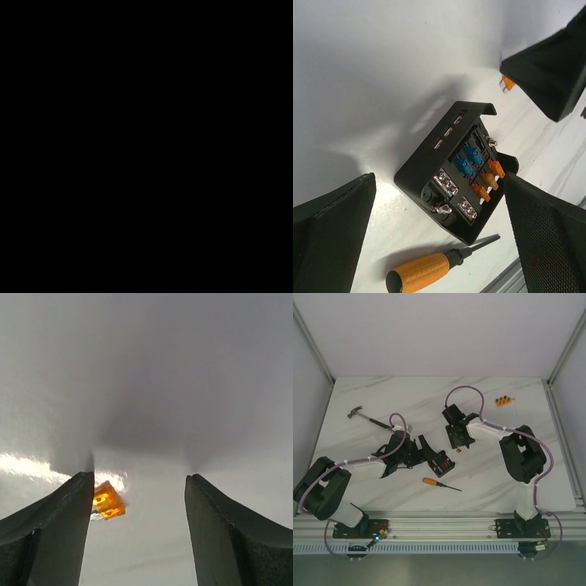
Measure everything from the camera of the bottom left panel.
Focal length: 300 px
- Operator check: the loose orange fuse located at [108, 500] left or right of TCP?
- Left.
